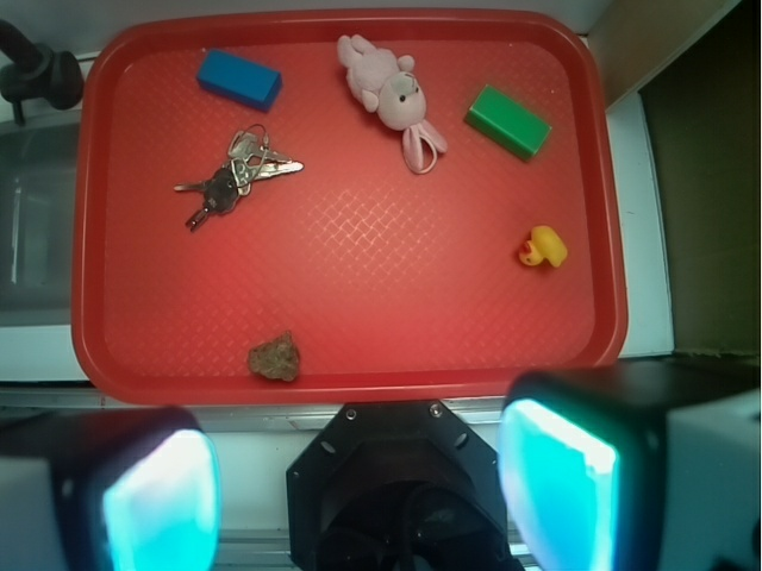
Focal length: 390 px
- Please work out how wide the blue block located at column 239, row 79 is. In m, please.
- 0.034m
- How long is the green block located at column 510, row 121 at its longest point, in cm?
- 6.3cm
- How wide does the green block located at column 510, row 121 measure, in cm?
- 3.7cm
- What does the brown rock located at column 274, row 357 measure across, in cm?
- 3.7cm
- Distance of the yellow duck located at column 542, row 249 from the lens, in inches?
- 11.5in
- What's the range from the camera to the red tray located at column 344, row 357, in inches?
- 11.7in
